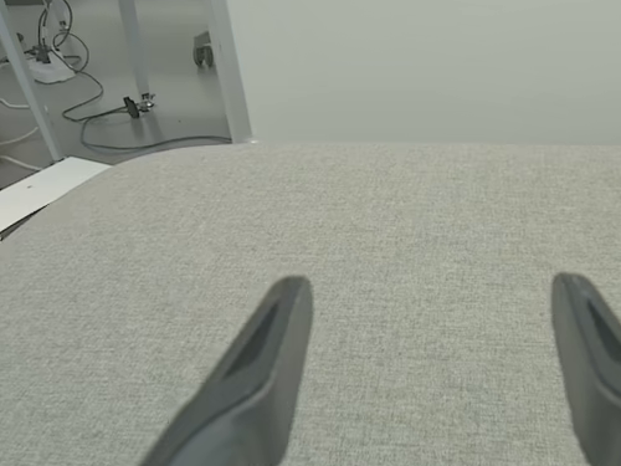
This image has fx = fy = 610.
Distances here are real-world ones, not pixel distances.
Between pixel (303, 49) and pixel (240, 34), what's the distance? Roughly is fine. approximately 0.08 m
Is pixel (303, 49) or pixel (246, 292) the nearer one? pixel (246, 292)
Pixel (389, 205) and pixel (172, 41): which one is nearer to the camera? pixel (389, 205)
What's the camera's distance to pixel (419, 449)? Roughly is fine. approximately 0.22 m
depth check: pixel (507, 168) vs pixel (240, 34), which is farther pixel (240, 34)
